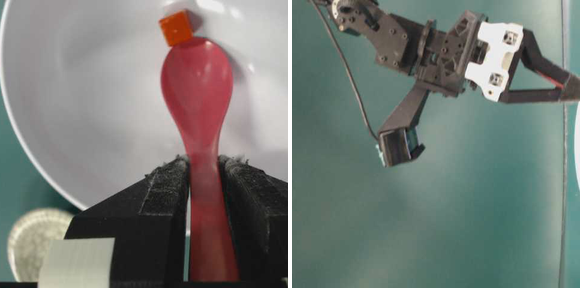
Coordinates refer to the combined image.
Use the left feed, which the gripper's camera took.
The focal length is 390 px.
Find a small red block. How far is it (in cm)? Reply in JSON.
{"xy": [175, 27], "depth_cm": 19.8}
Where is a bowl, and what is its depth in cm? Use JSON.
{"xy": [81, 109], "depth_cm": 21.5}
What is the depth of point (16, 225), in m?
0.25
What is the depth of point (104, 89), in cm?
22.4
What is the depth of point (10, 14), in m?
0.17
